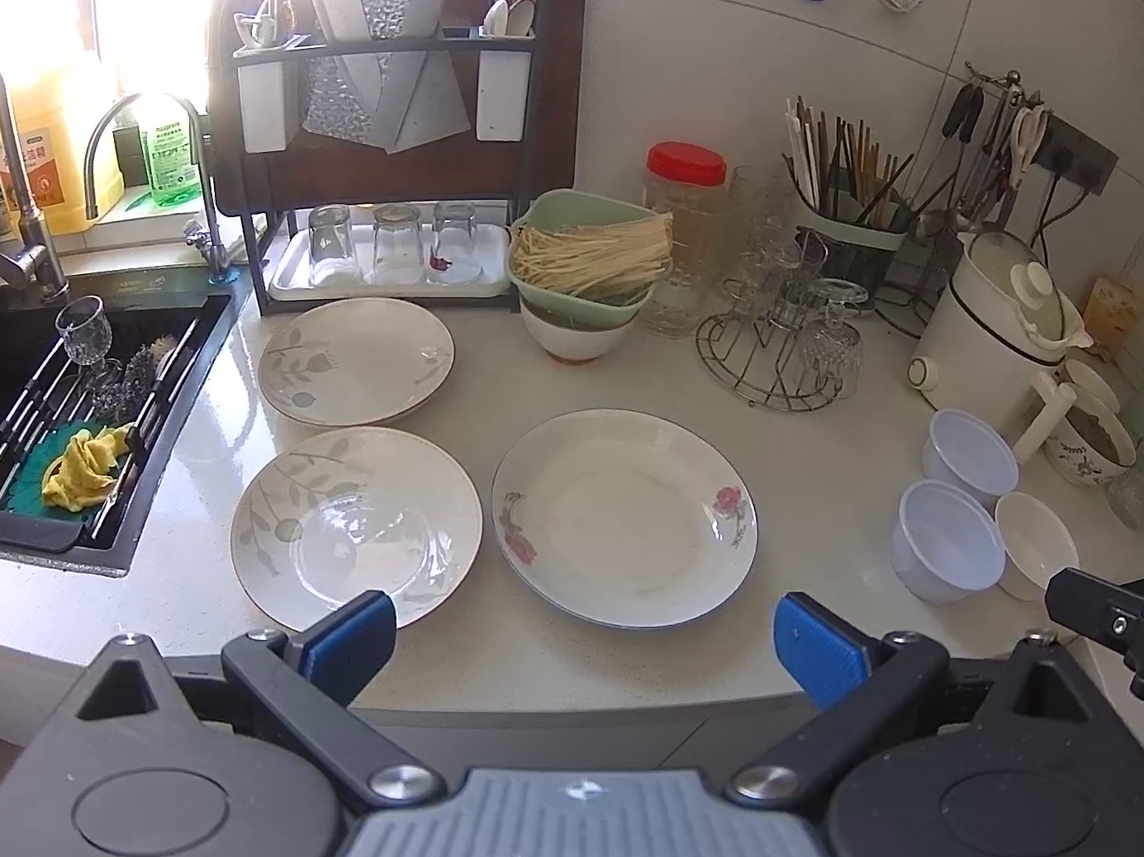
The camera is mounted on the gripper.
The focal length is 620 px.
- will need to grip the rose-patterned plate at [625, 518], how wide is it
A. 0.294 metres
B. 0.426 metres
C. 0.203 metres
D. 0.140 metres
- C
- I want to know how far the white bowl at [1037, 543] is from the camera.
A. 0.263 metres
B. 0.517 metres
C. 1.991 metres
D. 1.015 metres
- B
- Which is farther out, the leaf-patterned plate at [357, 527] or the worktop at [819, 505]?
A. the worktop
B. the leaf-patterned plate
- A
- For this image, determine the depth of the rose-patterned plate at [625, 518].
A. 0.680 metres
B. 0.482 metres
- B
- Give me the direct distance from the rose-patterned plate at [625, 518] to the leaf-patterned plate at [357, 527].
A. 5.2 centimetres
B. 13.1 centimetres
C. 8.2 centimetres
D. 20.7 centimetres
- D
